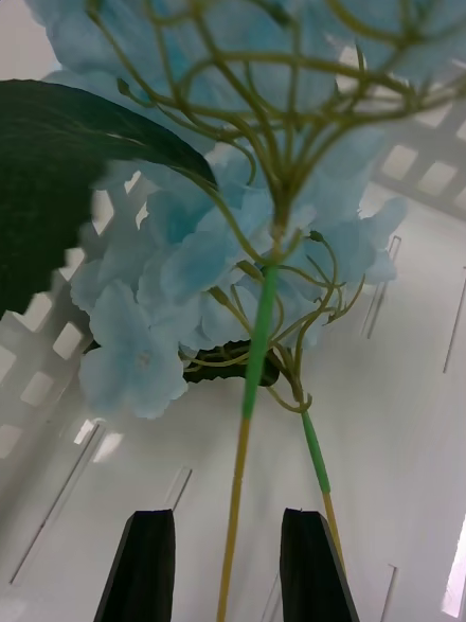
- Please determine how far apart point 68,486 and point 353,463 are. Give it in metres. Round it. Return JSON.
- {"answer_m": 0.14}
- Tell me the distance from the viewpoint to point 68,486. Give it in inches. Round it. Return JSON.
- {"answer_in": 8}
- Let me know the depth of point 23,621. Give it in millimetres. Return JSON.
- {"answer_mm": 171}
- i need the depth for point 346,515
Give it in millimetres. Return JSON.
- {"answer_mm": 198}
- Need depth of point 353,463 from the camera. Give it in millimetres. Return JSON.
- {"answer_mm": 208}
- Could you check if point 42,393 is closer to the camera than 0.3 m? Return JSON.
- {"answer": true}
